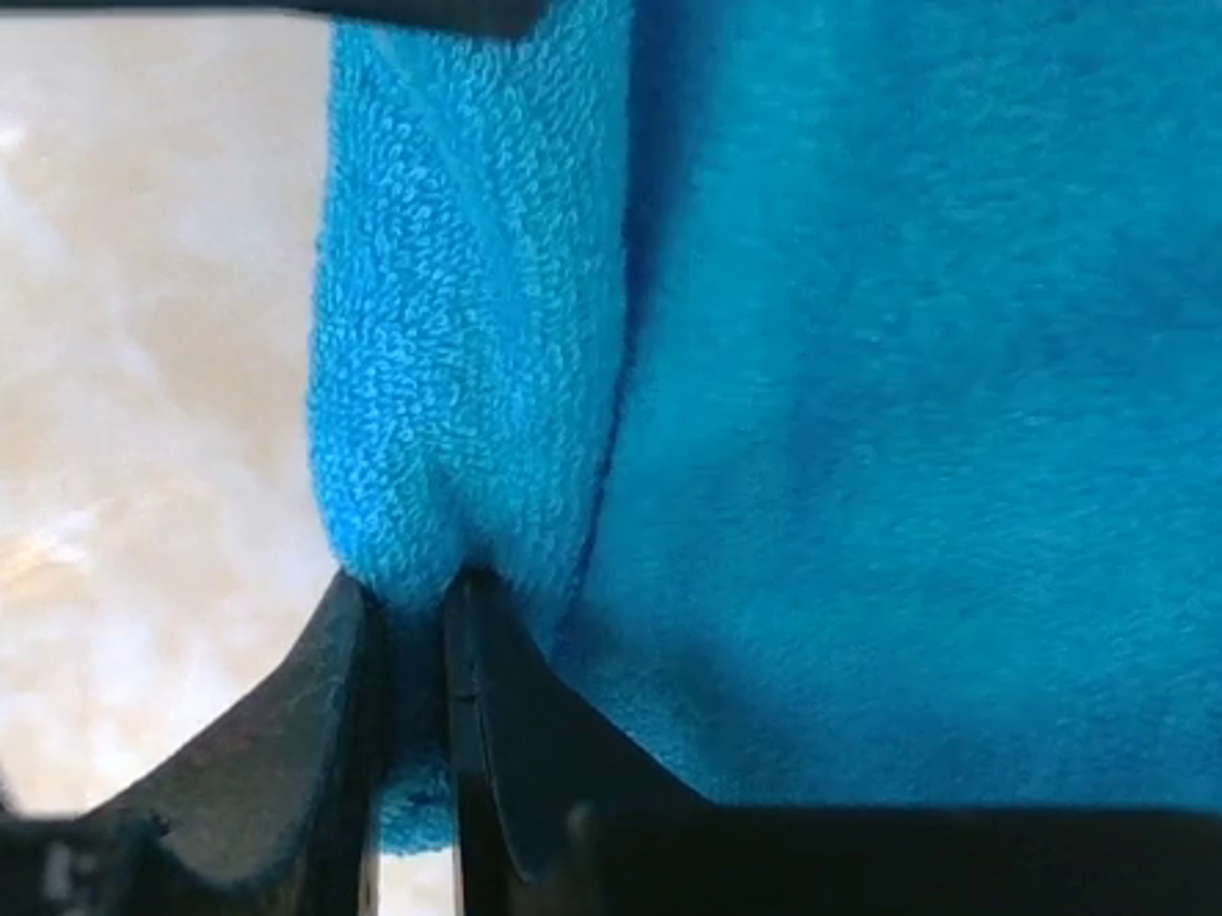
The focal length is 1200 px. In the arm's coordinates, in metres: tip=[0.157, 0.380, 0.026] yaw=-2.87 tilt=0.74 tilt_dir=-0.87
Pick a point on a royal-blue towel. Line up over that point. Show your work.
Royal-blue towel: pixel (975, 304)
Going straight down, the gripper lands at: (442, 583)
Error right in the image ≈ 0.060 m
Error up in the image ≈ 0.039 m
Image right, in the arm's axes = (cos(yaw), sin(yaw)) = (cos(-2.87), sin(-2.87)) = (-0.963, -0.268)
Image up, in the arm's axes = (-sin(yaw), cos(yaw)) = (0.268, -0.963)
Move = error right · image right + error up · image up = 0.060 · (-0.963, -0.268) + 0.039 · (0.268, -0.963) = (-0.047, -0.054) m
New position = tip + move = (0.157, 0.380) + (-0.047, -0.054) = (0.110, 0.326) m
Distance to move = √((-0.047)² + (-0.054)²) = 0.072 m
Lined up to begin with (within 0.02 m)? 0.072 ≥ 0.02, so no
